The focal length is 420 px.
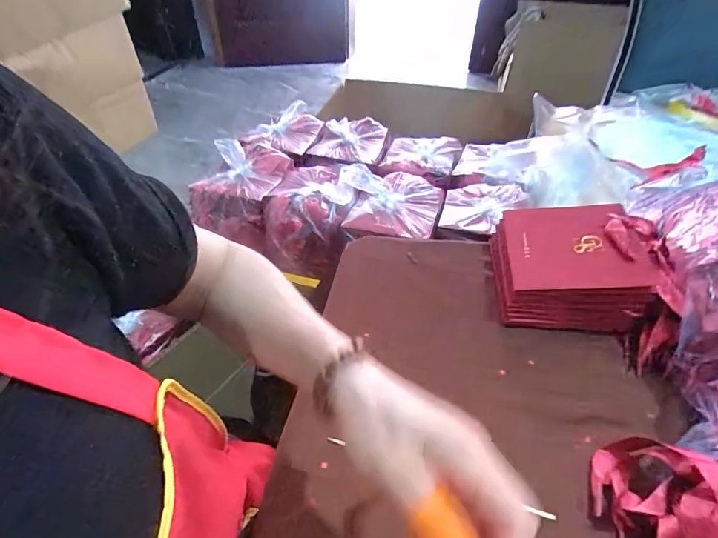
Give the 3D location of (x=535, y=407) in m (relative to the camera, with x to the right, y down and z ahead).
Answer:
(0.175, 0.137, 0.411)

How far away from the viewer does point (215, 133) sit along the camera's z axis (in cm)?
246.9

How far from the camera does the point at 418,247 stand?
58.3 cm

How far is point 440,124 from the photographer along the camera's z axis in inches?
55.48

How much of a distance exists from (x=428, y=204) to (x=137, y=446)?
0.591 meters

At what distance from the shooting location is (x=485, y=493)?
0.597 ft

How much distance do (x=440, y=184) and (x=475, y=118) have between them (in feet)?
2.338

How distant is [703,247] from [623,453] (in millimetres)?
228

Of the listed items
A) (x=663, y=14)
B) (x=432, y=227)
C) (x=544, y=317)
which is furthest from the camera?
(x=663, y=14)

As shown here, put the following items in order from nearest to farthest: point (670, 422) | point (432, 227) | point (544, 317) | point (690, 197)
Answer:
1. point (670, 422)
2. point (544, 317)
3. point (690, 197)
4. point (432, 227)

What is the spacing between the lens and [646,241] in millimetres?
475

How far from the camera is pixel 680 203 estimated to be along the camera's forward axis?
524 millimetres

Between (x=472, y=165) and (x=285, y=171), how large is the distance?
1.232 ft

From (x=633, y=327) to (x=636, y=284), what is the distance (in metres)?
0.053

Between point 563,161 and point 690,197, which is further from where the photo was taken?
point 563,161

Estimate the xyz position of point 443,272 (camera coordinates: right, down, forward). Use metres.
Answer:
(0.111, 0.004, 0.550)

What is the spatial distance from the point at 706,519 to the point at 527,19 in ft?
8.936

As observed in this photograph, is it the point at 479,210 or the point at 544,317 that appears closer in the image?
the point at 544,317

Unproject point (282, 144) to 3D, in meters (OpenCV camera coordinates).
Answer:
(-0.158, -0.260, 0.869)

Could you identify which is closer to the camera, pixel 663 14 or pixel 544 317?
pixel 544 317

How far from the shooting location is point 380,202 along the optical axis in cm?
69.1

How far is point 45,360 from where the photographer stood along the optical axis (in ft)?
0.540

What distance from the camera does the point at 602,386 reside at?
1.372ft
